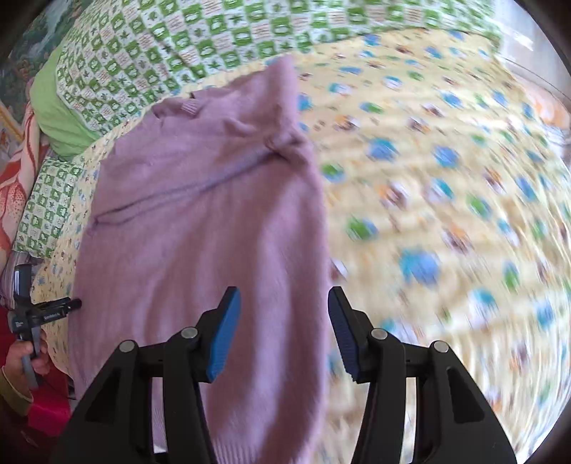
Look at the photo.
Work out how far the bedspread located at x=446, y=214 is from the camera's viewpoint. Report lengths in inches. Roughly 6.4 in.
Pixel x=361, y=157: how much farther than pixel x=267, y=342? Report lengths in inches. It's 2.7 in farther away.
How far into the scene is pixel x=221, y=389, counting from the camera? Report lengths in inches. About 5.4 in.
